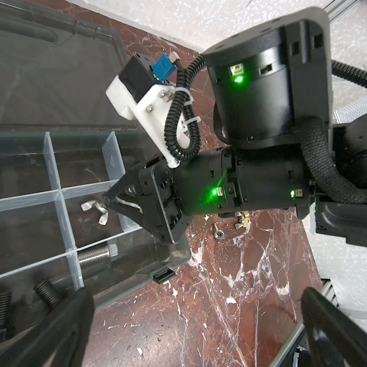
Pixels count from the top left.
Prompt: Distance from the silver wing nut at x=103, y=217 to the brass wing nut at x=244, y=221? Roughly is fine.
Response: 31 cm

Prompt: How far off is the brass wing nut at x=244, y=221 from whoever took this picture? Roughly is fine.
Response: 47 cm

Prompt: how far is the silver bolt at x=95, y=254 from point x=20, y=101 in real life
Roughly is fine.
Response: 21 cm

Prompt: Along the viewing direction, how far away is the silver bolt at x=95, y=254? Roughly is fine.
Response: 27 cm

Prompt: Distance of the silver wing nut at x=103, y=217 from the lens? Roughly is fine.
Response: 30 cm

Prompt: what is distance of point x=55, y=181 to the camera
Roughly is fine.
Response: 24 cm

Prompt: point x=15, y=314 further from lens than point x=151, y=339
Response: no

Prompt: From this vantage point, how far off is point x=49, y=129? Roughly is fine.
Response: 29 cm

